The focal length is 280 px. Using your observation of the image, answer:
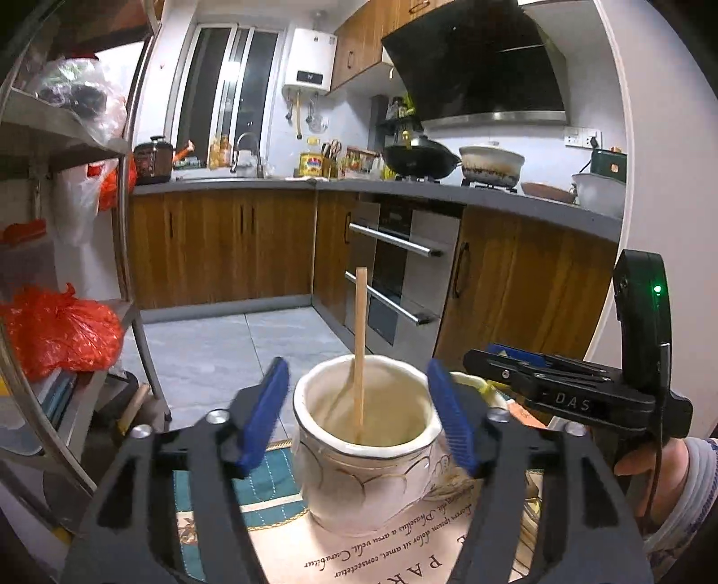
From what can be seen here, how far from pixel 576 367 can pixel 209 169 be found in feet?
6.935

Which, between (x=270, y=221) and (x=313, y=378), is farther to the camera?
(x=270, y=221)

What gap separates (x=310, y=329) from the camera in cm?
149.9

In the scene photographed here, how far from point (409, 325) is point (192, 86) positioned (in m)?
2.211

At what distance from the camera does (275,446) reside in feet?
0.766

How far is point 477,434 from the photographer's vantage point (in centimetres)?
7.3

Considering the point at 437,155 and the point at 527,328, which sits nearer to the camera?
the point at 527,328

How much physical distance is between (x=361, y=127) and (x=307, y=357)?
5.214 feet

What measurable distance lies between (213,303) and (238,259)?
0.299m

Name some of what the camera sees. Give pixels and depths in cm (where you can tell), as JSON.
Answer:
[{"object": "white ceramic jar", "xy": [364, 472], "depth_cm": 11.4}, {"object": "wooden chopstick", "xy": [360, 342], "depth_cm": 17.3}, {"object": "red bag", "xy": [54, 328]}]

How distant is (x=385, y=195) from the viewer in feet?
3.124

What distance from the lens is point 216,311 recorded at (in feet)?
4.794

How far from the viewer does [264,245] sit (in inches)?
57.87

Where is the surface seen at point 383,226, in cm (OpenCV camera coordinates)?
(9.7, -24.6, 97.1)

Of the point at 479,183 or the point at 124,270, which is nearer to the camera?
the point at 124,270

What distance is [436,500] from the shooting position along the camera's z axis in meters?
0.190

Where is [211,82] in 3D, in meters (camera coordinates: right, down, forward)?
(-1.092, -1.602, 1.397)

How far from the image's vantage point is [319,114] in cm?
175.1
